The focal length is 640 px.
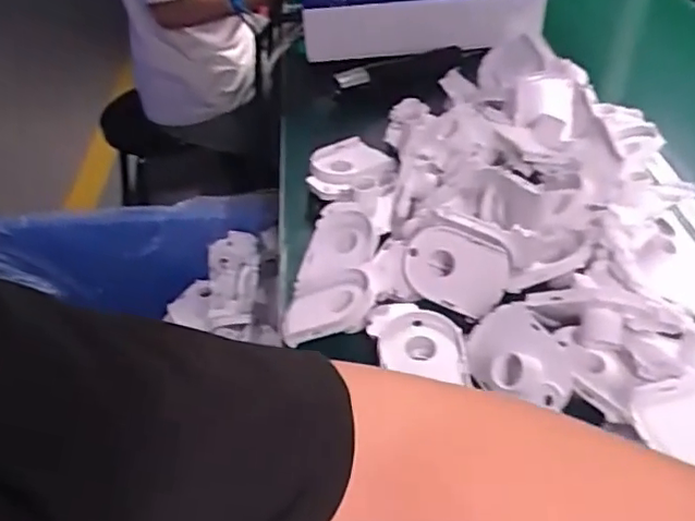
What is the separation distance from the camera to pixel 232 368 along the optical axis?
0.250 m

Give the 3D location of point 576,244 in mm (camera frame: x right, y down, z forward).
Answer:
(198, -14, 555)

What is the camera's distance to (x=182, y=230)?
2.941ft

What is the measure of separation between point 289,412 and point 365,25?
704 millimetres

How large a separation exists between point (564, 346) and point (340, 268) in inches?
7.63

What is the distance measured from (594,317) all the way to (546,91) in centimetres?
27.5

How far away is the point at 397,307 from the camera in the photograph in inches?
20.62

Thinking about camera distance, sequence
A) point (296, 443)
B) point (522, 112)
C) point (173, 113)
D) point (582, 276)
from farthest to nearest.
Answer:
point (173, 113)
point (522, 112)
point (582, 276)
point (296, 443)

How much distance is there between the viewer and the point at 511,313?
491mm

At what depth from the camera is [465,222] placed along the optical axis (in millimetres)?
537

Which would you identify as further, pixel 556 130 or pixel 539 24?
pixel 539 24

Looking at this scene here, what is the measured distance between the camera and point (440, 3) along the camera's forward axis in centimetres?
83.7

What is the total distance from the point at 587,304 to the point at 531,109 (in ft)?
0.869

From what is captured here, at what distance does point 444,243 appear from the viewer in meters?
0.547

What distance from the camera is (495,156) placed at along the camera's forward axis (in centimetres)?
61.3

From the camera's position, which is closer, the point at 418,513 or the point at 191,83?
the point at 418,513

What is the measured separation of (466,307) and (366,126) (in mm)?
315

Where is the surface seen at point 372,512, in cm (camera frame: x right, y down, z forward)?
(1.0, 10.2, 25.9)

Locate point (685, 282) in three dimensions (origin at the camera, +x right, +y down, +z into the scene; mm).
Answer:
(275, 18, 523)

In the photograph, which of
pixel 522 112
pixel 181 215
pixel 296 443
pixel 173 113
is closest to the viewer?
pixel 296 443

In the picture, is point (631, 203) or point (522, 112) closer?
point (631, 203)

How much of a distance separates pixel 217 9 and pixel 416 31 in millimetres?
328

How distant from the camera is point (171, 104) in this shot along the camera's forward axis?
1220 mm
